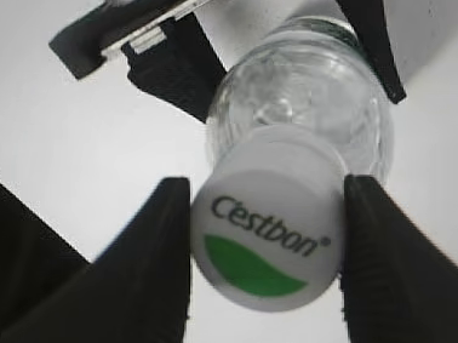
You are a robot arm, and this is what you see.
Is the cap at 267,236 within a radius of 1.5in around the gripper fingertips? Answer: Yes.
